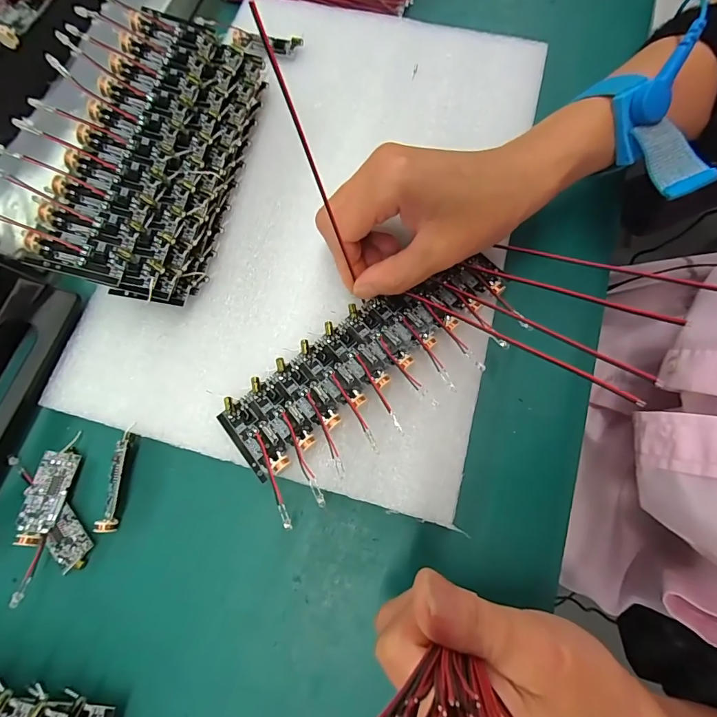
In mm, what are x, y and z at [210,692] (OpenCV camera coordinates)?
(-65, 147, 180)

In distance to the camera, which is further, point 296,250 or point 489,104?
point 489,104

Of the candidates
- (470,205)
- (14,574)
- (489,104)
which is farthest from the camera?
(489,104)

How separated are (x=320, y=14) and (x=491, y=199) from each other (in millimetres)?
225

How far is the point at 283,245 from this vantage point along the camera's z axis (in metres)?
0.24

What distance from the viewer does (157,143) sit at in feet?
0.70

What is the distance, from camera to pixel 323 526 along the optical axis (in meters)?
0.20

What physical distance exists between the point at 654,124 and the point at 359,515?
0.744ft

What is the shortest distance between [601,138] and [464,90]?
115mm

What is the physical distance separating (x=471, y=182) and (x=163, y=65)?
0.19m

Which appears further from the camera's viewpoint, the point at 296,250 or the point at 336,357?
the point at 296,250

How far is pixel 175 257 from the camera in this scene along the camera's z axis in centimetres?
21.0

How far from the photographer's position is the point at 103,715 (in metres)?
0.17

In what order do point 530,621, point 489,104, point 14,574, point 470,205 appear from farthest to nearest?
point 489,104
point 14,574
point 470,205
point 530,621

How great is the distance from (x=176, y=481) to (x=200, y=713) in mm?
100

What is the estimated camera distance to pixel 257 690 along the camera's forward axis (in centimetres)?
18.0

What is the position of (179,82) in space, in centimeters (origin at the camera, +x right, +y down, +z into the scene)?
(-9.8, -15.2, 22.5)

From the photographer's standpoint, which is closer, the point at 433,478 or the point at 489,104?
the point at 433,478

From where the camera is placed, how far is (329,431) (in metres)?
0.20

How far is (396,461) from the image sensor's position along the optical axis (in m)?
0.20

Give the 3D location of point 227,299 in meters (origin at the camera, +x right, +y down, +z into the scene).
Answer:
(-0.073, -0.033, 0.228)

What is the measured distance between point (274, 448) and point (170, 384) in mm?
67

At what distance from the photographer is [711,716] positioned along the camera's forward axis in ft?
0.61
